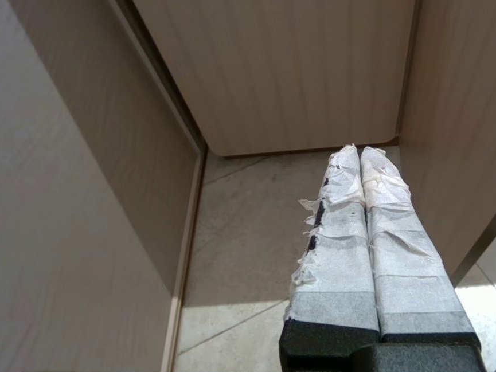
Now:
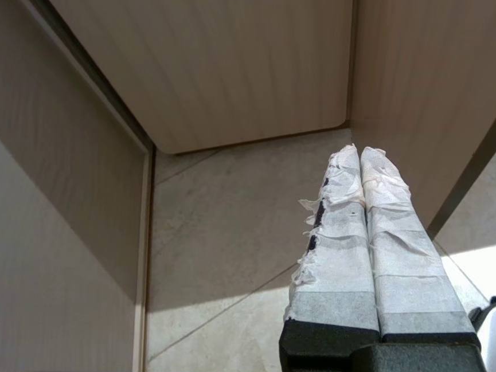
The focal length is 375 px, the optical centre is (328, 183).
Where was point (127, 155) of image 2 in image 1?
[181, 153]
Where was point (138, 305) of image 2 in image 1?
[175, 298]
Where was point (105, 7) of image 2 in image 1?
[179, 9]
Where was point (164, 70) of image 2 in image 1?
[225, 73]
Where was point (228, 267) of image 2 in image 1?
[264, 272]
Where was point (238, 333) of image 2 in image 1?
[268, 339]
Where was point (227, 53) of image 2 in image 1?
[286, 60]
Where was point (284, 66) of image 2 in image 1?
[339, 76]
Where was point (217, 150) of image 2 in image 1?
[265, 157]
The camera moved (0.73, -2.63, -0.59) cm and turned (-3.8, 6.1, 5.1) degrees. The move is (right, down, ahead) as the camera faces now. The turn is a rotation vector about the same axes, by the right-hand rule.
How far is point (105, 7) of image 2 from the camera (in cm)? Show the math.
Match in image 1: (179, 9)
Lens distortion: small
Without the rotation = (179, 9) rotated by (3.8, -6.1, -5.1) degrees = (107, -15)
Shift in y = -15 - 7 = -22 px
Pixels from centre = -15 - 183 = -198 px
Depth = (focal length * move down - pixels from centre * move ahead) / shift = (375 * (-2.63) - (-198) * (-0.59)) / (-22) = (-986.25 - 116.82) / (-22) = -1103.07 / (-22) = 50.1 cm
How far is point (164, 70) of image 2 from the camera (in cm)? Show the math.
Match in image 1: (225, 73)
Lens distortion: small
Without the rotation = (225, 73) rotated by (3.8, -6.1, -5.1) degrees = (167, 53)
Shift in y = 53 - 70 = -17 px
Pixels from centre = 53 - 183 = -130 px
Depth = (focal length * move down - pixels from centre * move ahead) / shift = (375 * (-2.63) - (-130) * (-0.59)) / (-17) = (-986.25 - 76.7) / (-17) = -1062.95 / (-17) = 62.5 cm
